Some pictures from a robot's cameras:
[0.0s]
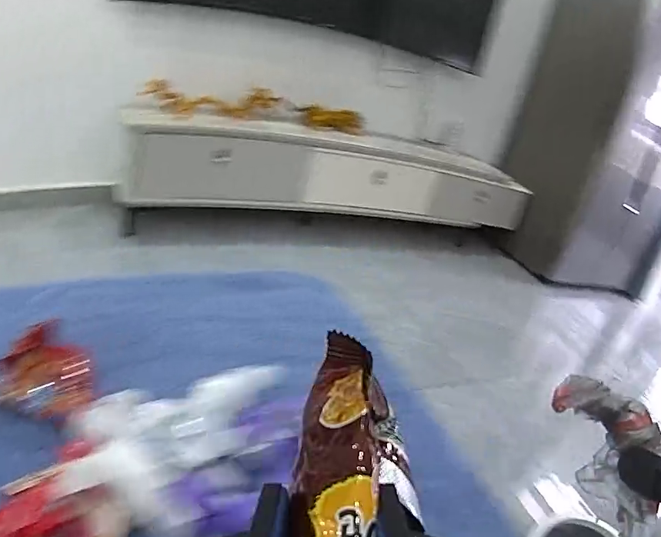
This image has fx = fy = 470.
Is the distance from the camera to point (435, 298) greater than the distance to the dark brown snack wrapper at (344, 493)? yes
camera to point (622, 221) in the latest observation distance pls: 2.14 metres
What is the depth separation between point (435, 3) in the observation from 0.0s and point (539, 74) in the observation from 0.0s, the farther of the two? 0.38 metres
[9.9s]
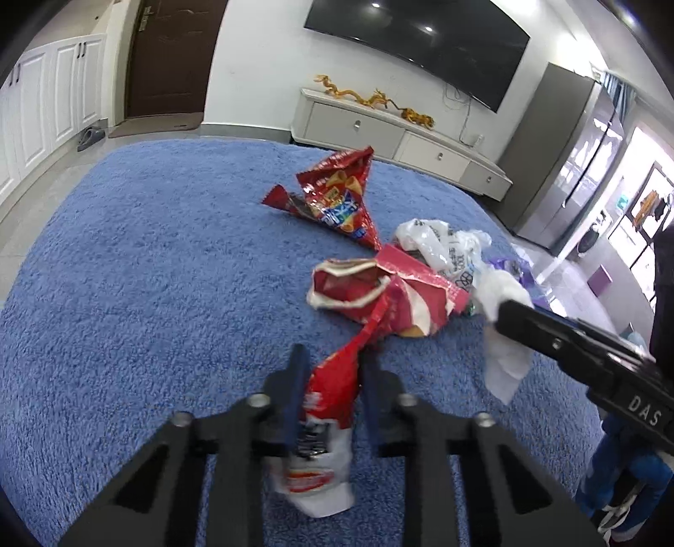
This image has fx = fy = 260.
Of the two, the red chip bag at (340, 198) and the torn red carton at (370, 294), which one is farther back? the red chip bag
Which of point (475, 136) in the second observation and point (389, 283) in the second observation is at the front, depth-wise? point (389, 283) in the second observation
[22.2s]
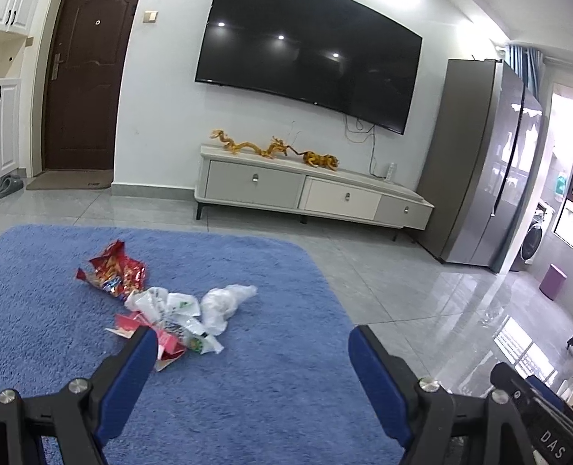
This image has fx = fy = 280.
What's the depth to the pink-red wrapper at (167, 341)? 0.22 metres
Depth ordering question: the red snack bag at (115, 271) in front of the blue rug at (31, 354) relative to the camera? no
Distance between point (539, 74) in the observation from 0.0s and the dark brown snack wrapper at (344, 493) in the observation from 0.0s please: 2.56 metres
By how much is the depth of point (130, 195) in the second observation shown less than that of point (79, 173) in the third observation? 1.71 metres
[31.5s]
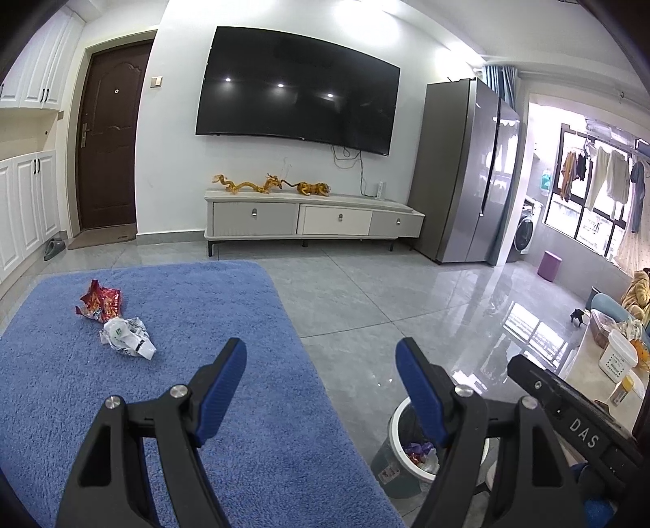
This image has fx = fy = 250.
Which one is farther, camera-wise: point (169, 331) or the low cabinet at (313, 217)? the low cabinet at (313, 217)
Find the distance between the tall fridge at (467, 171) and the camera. 1.65 metres
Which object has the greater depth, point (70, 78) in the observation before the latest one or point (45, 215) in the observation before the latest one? point (70, 78) in the observation before the latest one
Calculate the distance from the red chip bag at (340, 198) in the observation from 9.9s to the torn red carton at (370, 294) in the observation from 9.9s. 0.09 metres
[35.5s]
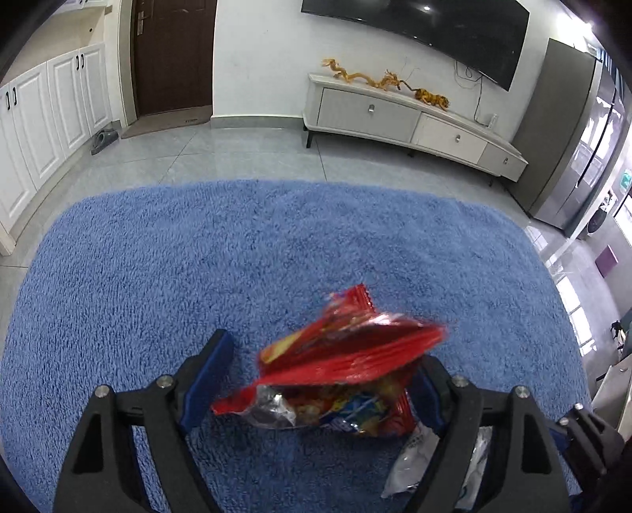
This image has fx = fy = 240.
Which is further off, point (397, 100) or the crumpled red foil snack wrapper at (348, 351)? point (397, 100)
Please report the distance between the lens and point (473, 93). 1.14 metres
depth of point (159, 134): 1.29 metres
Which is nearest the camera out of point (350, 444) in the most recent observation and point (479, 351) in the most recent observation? point (350, 444) in the most recent observation
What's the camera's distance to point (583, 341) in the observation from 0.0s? 1.76 metres
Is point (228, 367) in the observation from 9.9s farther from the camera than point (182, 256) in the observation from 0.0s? no
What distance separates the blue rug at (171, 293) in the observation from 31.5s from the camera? 0.38 metres
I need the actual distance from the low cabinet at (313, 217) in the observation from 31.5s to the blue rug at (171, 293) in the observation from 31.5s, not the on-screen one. 1.44 metres
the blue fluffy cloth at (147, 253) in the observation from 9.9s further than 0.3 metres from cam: no
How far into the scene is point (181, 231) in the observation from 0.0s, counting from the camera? 1.65 metres
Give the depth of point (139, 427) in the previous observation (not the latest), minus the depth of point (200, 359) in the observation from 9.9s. -0.06 metres
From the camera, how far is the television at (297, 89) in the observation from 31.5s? 1.44 metres
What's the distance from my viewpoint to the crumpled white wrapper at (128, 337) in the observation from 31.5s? 0.23 metres
